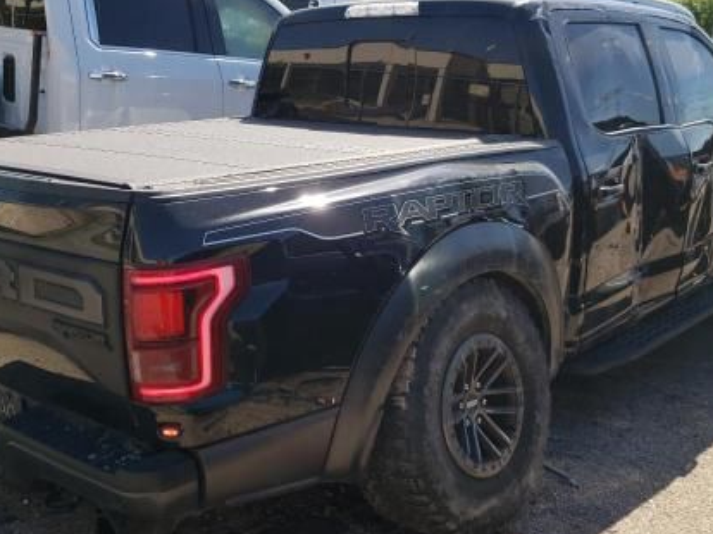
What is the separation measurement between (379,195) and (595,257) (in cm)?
131

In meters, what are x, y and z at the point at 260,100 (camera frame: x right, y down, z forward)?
(-0.48, -0.83, 4.52)

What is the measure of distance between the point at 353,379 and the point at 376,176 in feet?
2.04

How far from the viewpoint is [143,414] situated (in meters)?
2.34

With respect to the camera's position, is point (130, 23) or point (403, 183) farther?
point (130, 23)

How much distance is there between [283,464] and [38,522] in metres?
1.17

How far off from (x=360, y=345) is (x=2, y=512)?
1545mm

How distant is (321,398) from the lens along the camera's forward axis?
2.55m

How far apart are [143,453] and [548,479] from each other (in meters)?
1.89

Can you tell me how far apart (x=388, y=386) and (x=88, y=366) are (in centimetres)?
85

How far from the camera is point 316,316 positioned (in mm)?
2481

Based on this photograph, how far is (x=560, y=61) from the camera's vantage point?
3584 millimetres

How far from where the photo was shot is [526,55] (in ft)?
11.7

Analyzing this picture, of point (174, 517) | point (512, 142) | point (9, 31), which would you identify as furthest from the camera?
point (9, 31)

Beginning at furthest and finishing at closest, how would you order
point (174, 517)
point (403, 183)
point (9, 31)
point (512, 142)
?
point (9, 31) → point (512, 142) → point (403, 183) → point (174, 517)

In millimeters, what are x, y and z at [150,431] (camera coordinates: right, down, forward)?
(-526, 421, 2339)

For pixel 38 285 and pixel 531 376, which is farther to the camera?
pixel 531 376

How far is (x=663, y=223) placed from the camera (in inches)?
161

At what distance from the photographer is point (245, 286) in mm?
2318

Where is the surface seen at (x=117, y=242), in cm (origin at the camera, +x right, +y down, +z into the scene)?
(-59, -6, 225)

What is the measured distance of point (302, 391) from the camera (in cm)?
250

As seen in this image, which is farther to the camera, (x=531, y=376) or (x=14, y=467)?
(x=531, y=376)

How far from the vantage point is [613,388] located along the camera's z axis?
15.4 ft
